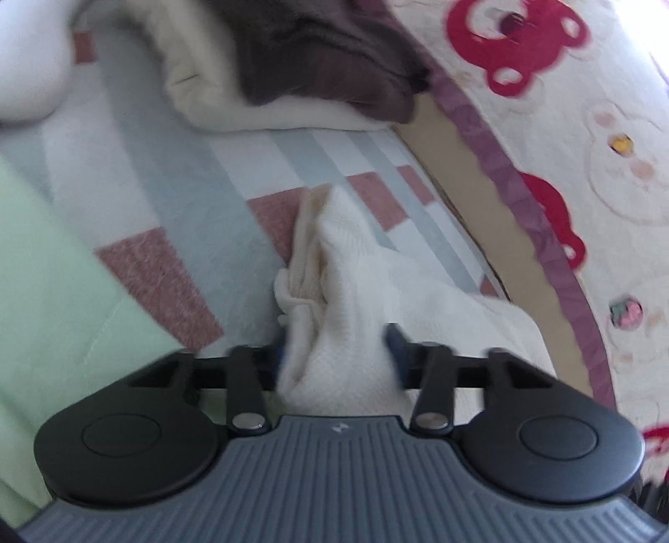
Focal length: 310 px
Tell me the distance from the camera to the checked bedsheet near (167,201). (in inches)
Close to 6.8 inches.
